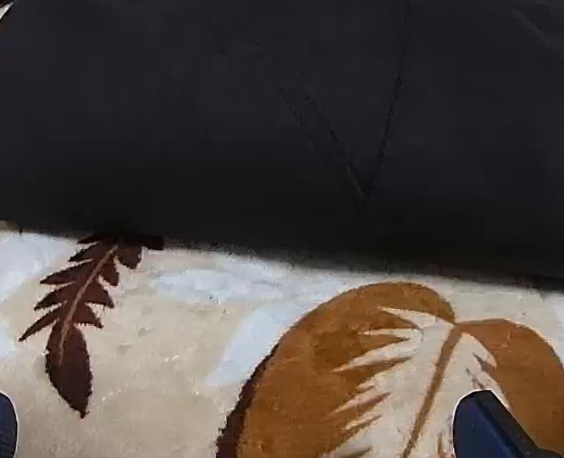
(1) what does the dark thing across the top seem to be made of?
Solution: some kind of fabric
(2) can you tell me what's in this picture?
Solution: a large piece of dark fabric lies across a cream blanket with brown and orange leaf designs, and the dark tips of a gripper poke in at the bottom corners.
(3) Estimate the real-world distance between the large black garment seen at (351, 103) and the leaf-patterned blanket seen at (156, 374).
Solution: 11.2 cm
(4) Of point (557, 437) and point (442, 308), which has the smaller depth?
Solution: Point (557, 437)
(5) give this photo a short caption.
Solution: dark cloth over a leafy blanket
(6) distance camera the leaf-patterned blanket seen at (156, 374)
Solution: 15.8 cm
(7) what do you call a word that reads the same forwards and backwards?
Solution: a palindrome
